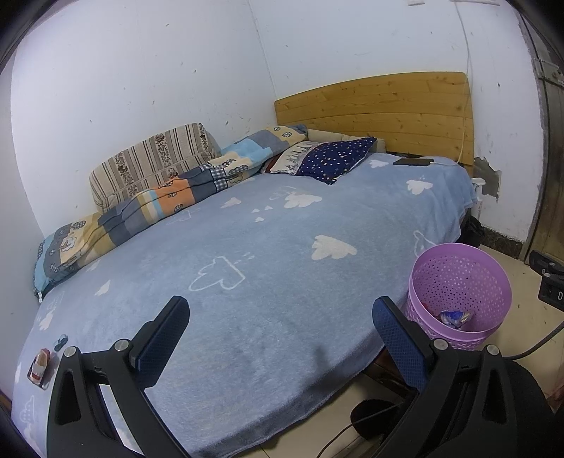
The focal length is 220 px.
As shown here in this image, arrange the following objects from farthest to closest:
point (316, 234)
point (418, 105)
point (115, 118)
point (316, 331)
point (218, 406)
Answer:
point (115, 118), point (418, 105), point (316, 234), point (316, 331), point (218, 406)

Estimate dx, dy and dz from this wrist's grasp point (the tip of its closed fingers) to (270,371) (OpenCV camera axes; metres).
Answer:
(-0.015, 0.152, 0.121)

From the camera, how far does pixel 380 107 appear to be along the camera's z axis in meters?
0.807

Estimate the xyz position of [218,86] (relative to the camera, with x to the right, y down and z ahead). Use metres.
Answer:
(-0.426, -0.993, 1.163)

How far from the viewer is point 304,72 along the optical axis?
3.595 feet

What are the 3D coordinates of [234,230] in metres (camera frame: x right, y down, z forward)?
(-0.135, -0.012, 0.619)

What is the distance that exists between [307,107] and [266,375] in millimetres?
1376

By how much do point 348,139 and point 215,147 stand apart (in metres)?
0.849

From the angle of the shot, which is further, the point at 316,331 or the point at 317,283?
the point at 317,283

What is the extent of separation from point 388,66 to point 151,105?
52.21 inches

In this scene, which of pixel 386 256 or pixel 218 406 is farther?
pixel 386 256

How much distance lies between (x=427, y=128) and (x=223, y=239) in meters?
0.903

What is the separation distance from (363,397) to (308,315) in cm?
34.9

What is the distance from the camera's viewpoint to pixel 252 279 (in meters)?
0.409

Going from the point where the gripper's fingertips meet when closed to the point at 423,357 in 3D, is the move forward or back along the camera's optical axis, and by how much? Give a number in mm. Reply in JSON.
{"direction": "back", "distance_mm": 75}

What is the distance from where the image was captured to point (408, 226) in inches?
17.06

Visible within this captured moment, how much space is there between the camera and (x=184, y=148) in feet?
3.471

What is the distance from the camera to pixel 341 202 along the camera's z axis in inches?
23.59

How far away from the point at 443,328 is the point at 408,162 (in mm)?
673

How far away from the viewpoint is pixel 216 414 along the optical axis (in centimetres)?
19.2

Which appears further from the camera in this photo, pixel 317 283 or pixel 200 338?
pixel 317 283

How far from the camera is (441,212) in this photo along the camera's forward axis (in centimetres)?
45.4

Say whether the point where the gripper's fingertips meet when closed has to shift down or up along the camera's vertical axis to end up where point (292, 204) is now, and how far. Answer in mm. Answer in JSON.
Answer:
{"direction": "up", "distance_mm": 129}

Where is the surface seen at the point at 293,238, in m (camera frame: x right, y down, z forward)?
(0.028, 0.010, 0.499)

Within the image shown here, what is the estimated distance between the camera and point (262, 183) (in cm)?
96.3

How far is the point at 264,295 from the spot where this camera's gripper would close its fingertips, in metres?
0.245

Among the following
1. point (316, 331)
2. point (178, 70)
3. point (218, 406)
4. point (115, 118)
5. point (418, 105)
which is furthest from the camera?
point (178, 70)
